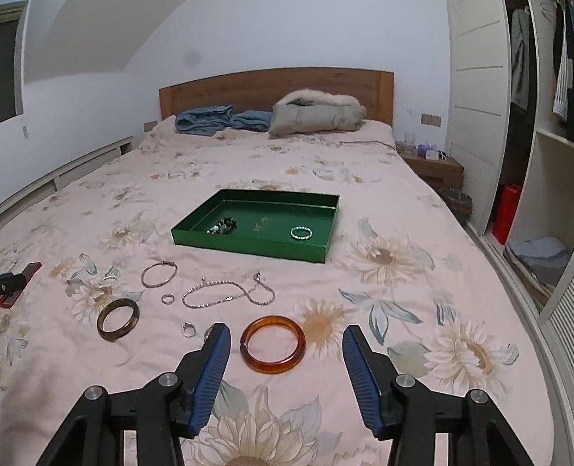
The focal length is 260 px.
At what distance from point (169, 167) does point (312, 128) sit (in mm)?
798

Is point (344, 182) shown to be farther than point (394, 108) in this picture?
No

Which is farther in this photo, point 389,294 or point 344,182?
point 344,182

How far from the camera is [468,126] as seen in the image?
1.35m

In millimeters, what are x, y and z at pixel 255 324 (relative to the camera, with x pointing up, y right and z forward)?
(-111, -39, 305)

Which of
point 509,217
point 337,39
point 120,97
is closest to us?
point 509,217

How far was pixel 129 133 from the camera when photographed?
6.937 feet

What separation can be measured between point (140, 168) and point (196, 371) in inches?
52.79

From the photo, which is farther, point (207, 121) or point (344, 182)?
point (207, 121)

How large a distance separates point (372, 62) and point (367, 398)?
205.4 cm

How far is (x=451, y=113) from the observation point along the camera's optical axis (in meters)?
1.57

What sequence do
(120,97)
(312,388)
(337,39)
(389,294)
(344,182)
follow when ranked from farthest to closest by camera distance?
(120,97) > (337,39) > (344,182) > (389,294) > (312,388)

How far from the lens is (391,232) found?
48.2cm

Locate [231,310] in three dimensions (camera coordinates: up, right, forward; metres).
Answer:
(-0.103, -0.075, 0.335)

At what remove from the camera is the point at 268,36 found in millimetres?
1568

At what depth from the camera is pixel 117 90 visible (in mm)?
1797

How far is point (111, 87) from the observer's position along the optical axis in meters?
1.71

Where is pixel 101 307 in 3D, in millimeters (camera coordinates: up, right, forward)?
(-111, -298, 332)

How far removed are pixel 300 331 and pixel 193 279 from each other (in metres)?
0.20

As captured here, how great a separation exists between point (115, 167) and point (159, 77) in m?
1.12

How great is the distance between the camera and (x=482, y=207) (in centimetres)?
124.6

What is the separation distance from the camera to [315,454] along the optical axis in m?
0.17

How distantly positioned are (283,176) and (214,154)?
571 millimetres
